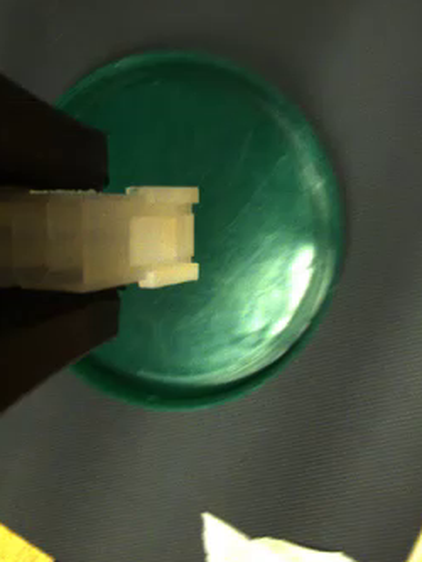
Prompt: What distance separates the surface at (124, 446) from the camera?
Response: 226 millimetres.

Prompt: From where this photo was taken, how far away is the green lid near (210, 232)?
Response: 215 millimetres.

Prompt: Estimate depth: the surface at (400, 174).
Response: 205 millimetres.

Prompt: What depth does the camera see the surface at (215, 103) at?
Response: 215 millimetres.

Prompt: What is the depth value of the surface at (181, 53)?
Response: 216 millimetres.

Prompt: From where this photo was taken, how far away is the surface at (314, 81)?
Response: 209 millimetres.

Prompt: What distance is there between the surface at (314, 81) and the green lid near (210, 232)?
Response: 38 millimetres.

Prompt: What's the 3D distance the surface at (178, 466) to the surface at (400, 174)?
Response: 78 millimetres.

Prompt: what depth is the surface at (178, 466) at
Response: 224 millimetres.

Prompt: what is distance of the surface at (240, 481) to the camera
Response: 221 millimetres.

